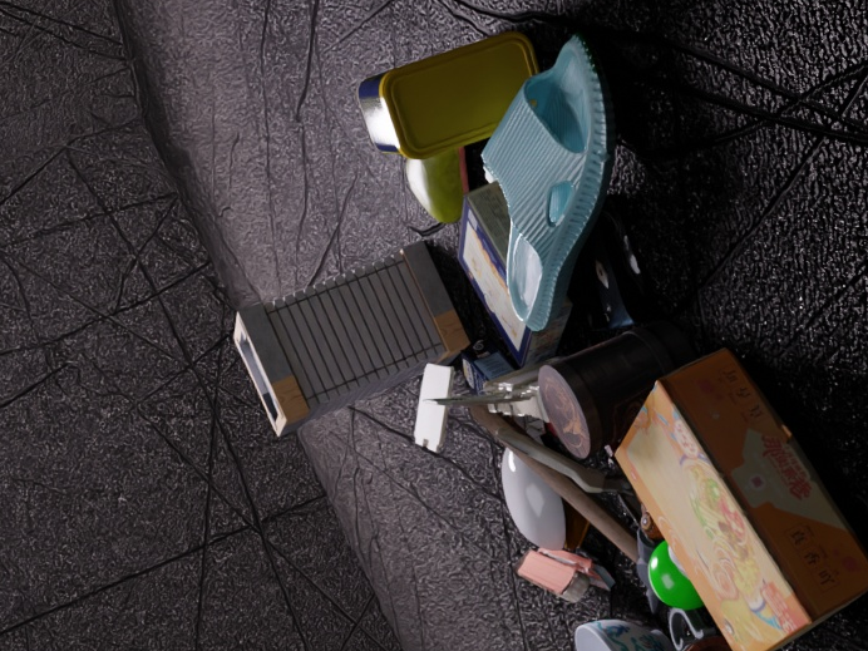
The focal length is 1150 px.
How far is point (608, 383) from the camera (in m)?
0.902
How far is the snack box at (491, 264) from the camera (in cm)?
112.5
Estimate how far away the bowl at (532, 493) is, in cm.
134.1
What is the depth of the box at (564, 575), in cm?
135.8
